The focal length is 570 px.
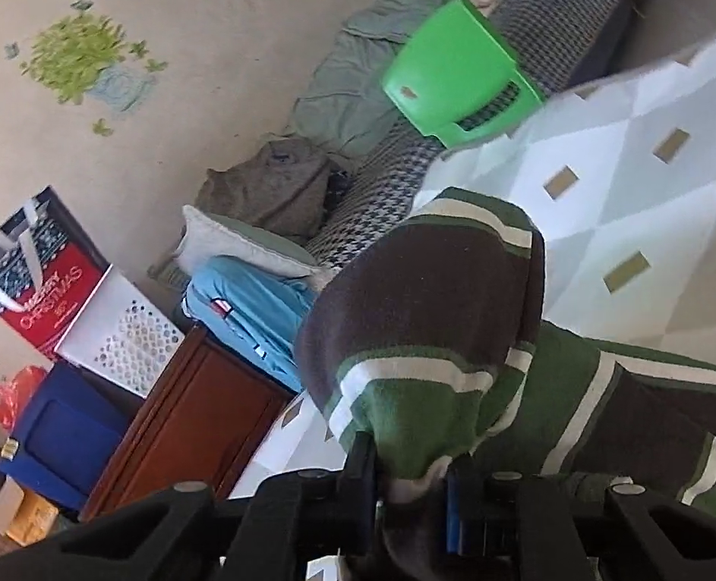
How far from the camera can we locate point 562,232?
63.0 cm

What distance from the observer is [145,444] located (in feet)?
3.53

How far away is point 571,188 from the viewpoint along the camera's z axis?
66.3 centimetres

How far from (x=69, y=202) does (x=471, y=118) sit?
3.735 ft

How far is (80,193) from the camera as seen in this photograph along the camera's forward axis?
1.48 m

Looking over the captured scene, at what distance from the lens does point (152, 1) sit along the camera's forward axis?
5.298 ft

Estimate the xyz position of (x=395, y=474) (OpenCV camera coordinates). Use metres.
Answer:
(0.008, 0.040, 0.119)

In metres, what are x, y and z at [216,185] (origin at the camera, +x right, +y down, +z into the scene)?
(-0.389, -0.287, 1.498)

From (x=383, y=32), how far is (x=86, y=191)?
3.364ft

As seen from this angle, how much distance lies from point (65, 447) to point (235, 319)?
1.664 feet

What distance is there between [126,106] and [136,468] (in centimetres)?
107.0

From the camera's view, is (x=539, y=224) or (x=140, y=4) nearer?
(x=539, y=224)

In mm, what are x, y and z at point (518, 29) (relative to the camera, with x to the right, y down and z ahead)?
(385, -651, 1254)

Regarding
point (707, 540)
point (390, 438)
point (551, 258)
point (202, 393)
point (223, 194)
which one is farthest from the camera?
point (223, 194)

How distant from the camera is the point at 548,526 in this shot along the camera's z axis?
2.91 inches

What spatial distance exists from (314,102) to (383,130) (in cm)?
26.8

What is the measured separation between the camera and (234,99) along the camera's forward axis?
1.66 m

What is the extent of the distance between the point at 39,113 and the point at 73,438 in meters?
1.00

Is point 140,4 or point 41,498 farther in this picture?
point 140,4

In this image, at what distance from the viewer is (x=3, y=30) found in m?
1.42

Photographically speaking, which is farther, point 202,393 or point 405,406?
point 202,393

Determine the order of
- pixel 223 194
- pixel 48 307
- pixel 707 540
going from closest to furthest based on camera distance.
pixel 707 540, pixel 48 307, pixel 223 194

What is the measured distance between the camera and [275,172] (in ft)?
4.84
